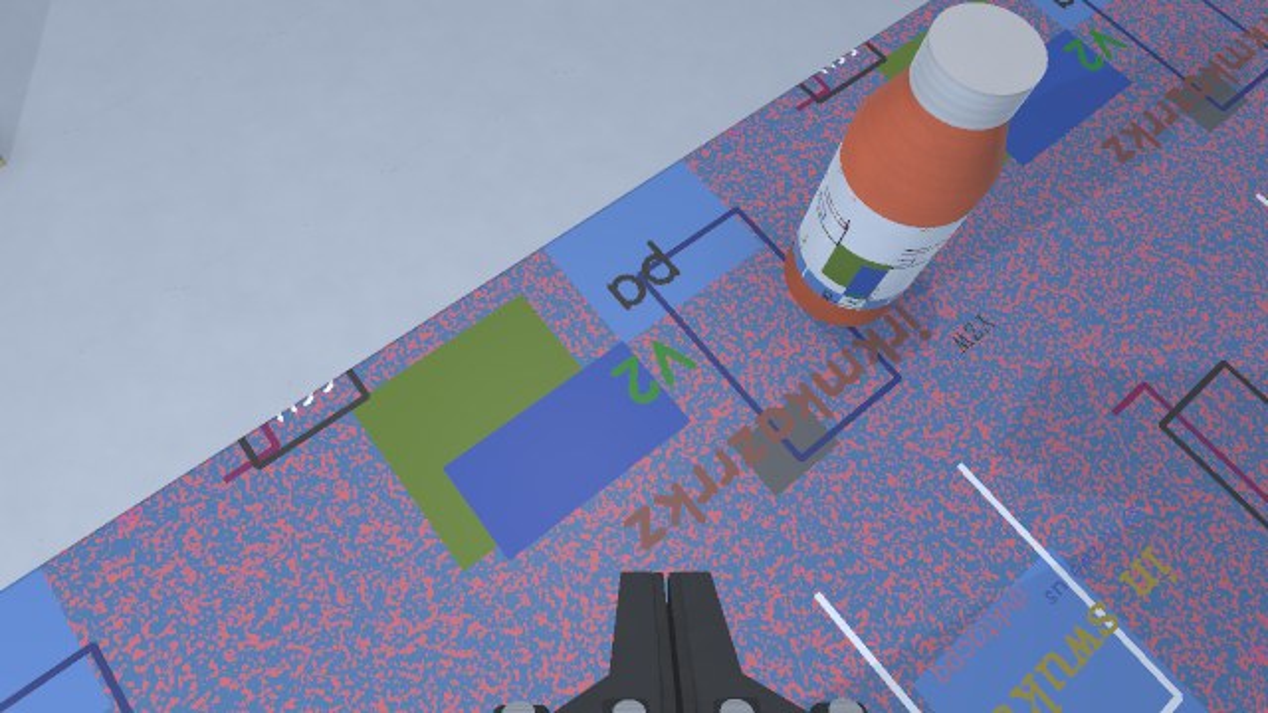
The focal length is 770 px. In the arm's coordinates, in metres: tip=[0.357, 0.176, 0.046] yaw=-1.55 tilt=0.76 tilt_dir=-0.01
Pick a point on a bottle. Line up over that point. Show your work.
Bottle: pixel (914, 165)
Where the gripper would land, going straight down: (630, 644)
Gap right in the picture ≈ 0.073 m
Gap up in the picture ≈ 0.121 m
Picture right, in the arm's axes = (cos(yaw), sin(yaw)) = (cos(-1.55), sin(-1.55)) = (0.021, -1.000)
Picture up, in the arm's axes = (-sin(yaw), cos(yaw)) = (1.000, 0.021)
Move = gap right × picture right + gap up × picture up = 0.073 × (0.021, -1.000) + 0.121 × (1.000, 0.021) = (0.123, -0.070) m
Target = tip + move = (0.357, 0.176) + (0.123, -0.070) = (0.480, 0.106) m
Length of the move = √(0.123² + (-0.070)²) = 0.142 m
Lined up before moving (within 0.02 m)? 0.142 ≥ 0.02, so no
